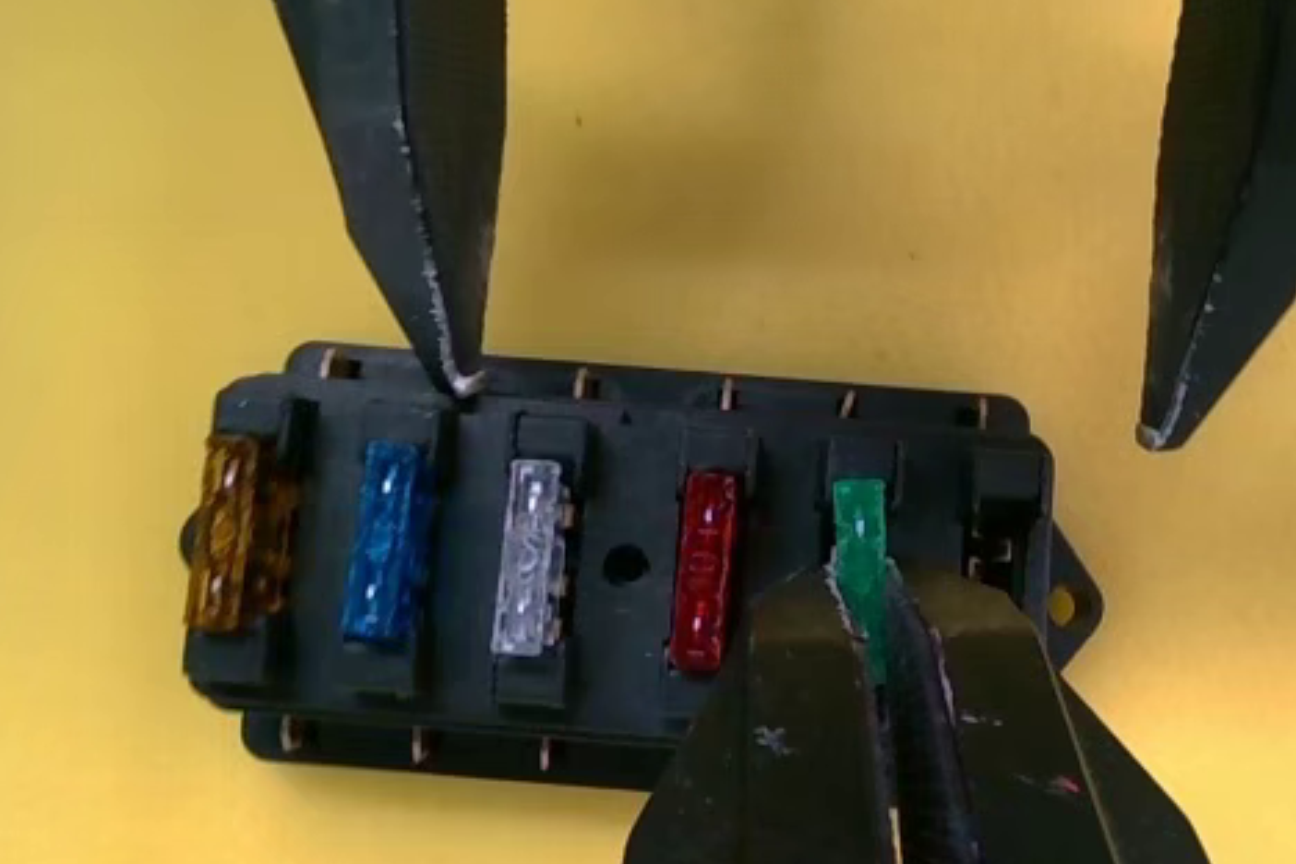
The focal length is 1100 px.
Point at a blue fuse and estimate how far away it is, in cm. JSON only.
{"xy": [391, 577], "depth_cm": 11.1}
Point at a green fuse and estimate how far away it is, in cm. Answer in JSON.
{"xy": [854, 535], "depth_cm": 10.8}
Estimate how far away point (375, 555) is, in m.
0.11
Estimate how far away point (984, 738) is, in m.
0.07
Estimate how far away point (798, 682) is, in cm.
7.3
